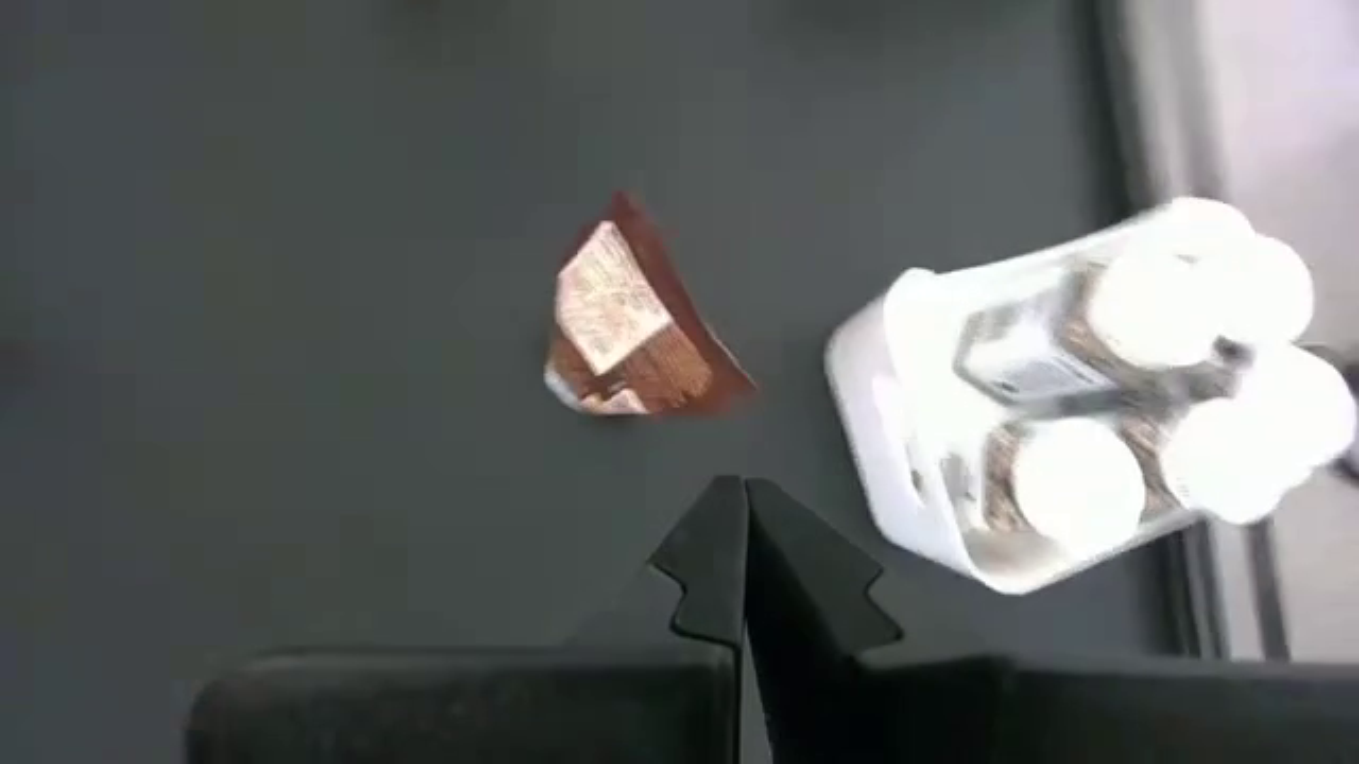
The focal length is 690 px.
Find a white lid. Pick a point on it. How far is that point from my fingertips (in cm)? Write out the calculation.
Where the fingertips would meet: pixel (748, 503), depth ≈ 10.9 cm
White lid: pixel (1077, 484), depth ≈ 25.7 cm
Ahead = object depth − fingertip depth = 25.7 − 10.9 = 14.8 cm
Right of the fingertips ≈ 13.8 cm
Down from the fingertips ≈ 1.9 cm
Straight-line distance = √(ahead² + right² + down²) = √(14.8² + 13.8² + 1.9²) = 20.3 cm
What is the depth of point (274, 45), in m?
0.315
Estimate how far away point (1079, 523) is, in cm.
25.9
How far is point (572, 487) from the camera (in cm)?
32.5
